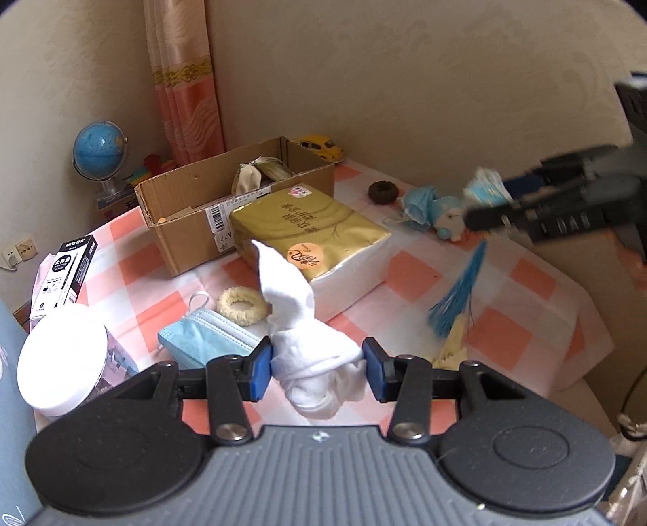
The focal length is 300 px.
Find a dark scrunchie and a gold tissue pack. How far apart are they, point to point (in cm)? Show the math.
Dark scrunchie: at (383, 190), depth ≈ 41.1 cm
Gold tissue pack: at (311, 238), depth ≈ 24.8 cm
Offset across the image ≈ 13.1 cm
Depth offset = 41.1 - 24.8 = 16.3 cm
Distance = √(offset across the image² + depth offset²) = √(13.1² + 16.3²) = 20.9 cm
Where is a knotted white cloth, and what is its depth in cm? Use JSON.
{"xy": [311, 355], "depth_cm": 12.5}
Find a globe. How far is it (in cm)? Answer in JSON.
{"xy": [99, 151], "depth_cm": 74.0}
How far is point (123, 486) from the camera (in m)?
0.036
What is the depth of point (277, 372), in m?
0.129
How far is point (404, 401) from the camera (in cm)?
7.4
